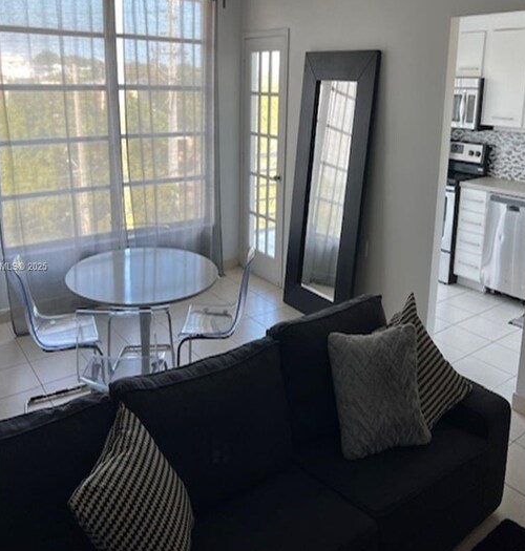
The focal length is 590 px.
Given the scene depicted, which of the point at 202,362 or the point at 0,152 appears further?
the point at 0,152

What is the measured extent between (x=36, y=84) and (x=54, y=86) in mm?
122

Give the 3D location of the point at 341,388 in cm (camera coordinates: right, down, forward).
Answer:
(30, 43, 221)

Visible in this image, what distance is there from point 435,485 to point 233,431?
2.43 ft

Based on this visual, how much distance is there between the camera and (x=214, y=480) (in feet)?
6.27

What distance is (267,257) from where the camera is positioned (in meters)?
5.33

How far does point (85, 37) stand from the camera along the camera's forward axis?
4129 mm

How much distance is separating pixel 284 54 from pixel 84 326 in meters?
2.71

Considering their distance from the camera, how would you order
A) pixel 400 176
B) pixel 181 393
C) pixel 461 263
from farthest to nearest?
pixel 461 263 > pixel 400 176 > pixel 181 393

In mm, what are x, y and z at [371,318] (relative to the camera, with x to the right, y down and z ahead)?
(464, 184, 2523)

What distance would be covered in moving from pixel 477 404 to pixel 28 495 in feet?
5.49

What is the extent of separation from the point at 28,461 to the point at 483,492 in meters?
1.73

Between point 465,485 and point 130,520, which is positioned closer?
point 130,520

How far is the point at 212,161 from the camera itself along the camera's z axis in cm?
509

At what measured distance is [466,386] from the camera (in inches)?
94.7

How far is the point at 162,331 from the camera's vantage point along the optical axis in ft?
14.2

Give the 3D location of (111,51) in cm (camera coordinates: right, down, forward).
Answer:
(-111, -164, 427)

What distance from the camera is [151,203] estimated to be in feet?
15.8

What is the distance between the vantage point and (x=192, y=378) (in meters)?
1.96

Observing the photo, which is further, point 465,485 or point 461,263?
point 461,263

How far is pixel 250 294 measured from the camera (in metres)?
5.05

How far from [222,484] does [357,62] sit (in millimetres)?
3031

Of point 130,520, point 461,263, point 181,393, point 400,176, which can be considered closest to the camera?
point 130,520
